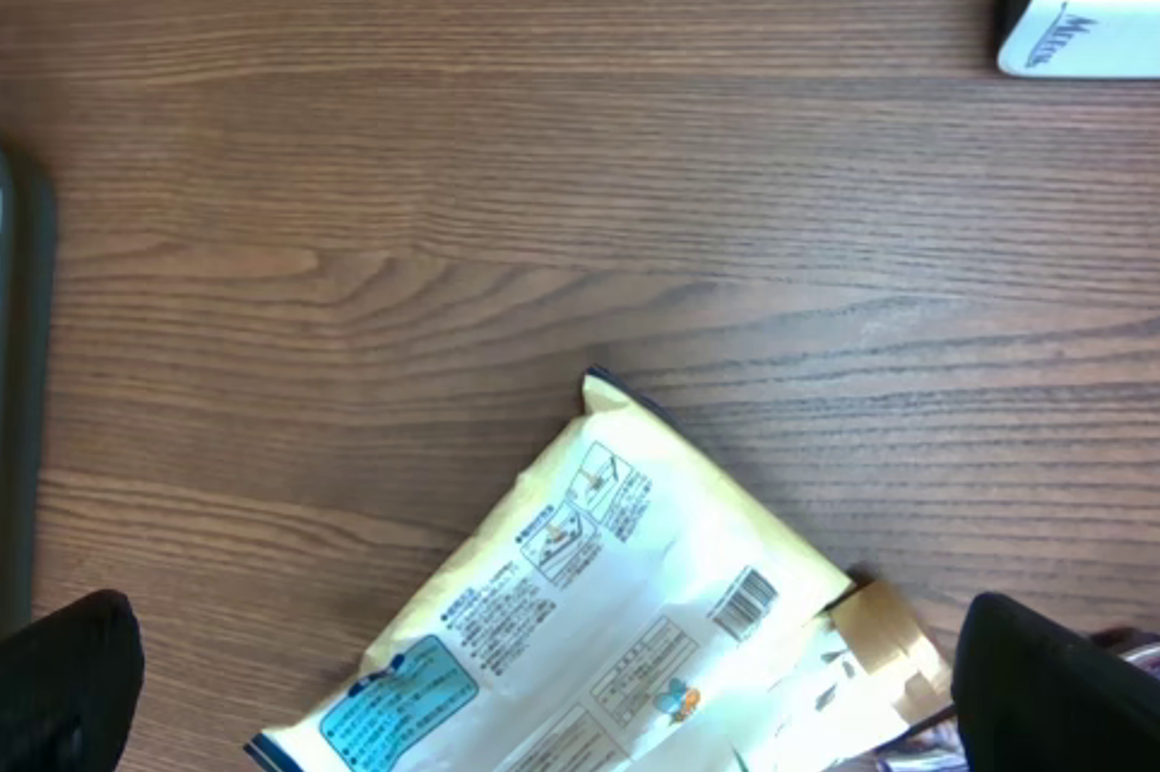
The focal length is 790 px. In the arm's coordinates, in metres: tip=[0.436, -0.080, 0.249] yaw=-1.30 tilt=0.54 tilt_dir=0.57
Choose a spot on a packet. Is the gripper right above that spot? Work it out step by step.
Packet: at (619, 645)
Spot straight below the gripper: (628, 473)
Error right in the picture ≈ -0.003 m
Error up in the picture ≈ -0.067 m
Picture right, in the arm's axes = (cos(yaw), sin(yaw)) = (cos(-1.30), sin(-1.30)) = (0.267, -0.964)
Picture up, in the arm's axes = (-sin(yaw), cos(yaw)) = (0.964, 0.267)
Move = error right * picture right + error up * picture up = -0.003 * (0.267, -0.964) + (-0.067) * (0.964, 0.267) = (-0.065, -0.015) m
Target = tip + move = (0.436, -0.080) + (-0.065, -0.015) = (0.371, -0.095) m
Distance to move = sqrt((-0.065)^2 + (-0.015)^2) = 0.067 m
Lined up (within 0.02 m)? 0.067 >= 0.02, so no
